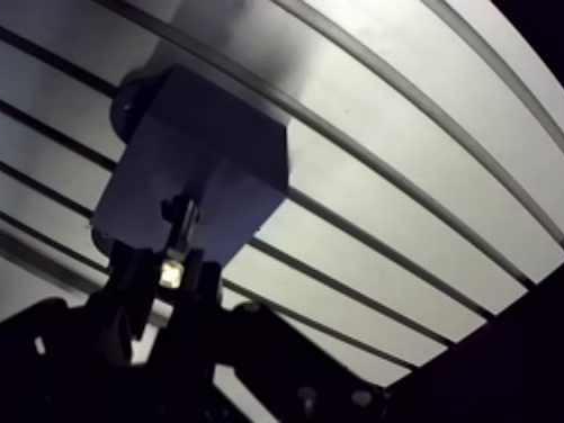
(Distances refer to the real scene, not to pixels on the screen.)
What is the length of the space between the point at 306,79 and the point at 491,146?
12.9 centimetres

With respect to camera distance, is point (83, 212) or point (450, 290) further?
point (450, 290)

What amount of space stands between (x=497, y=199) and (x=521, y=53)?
0.11 m

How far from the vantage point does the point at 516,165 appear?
0.27 m

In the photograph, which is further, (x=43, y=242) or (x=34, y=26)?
(x=43, y=242)

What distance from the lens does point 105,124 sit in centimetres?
25.0

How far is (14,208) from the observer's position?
29.1cm

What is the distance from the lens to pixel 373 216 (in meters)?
0.29

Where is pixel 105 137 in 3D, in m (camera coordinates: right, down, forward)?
(-0.112, -0.048, 0.255)

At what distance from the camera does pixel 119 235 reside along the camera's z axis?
0.21 m

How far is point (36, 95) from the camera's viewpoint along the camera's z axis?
235 millimetres

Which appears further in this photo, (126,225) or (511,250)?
(511,250)

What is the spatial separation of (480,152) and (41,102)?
0.29m

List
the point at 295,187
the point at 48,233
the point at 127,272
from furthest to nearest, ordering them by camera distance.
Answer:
the point at 48,233 > the point at 295,187 > the point at 127,272

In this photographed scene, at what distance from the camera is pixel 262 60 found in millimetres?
227

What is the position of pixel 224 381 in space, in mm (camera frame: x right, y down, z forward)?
(-55, 170, 403)

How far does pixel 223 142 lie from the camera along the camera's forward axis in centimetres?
19.6

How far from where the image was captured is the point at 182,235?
18.2 centimetres

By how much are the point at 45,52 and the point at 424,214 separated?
0.27 meters

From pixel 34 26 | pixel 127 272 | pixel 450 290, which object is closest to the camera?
pixel 127 272

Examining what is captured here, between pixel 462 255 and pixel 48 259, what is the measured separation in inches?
13.31

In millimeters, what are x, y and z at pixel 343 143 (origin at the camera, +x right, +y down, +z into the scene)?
(39, -42, 266)

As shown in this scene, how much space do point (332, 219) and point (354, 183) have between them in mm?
36
